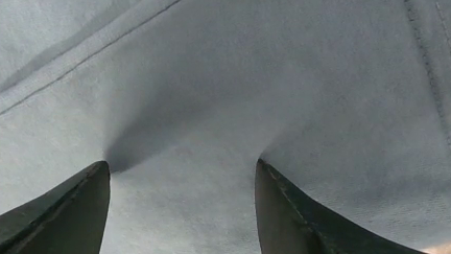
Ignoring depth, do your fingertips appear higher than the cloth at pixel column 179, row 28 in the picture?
no

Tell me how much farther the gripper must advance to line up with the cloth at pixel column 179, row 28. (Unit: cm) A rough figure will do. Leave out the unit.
2

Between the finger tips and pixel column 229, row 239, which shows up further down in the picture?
pixel column 229, row 239

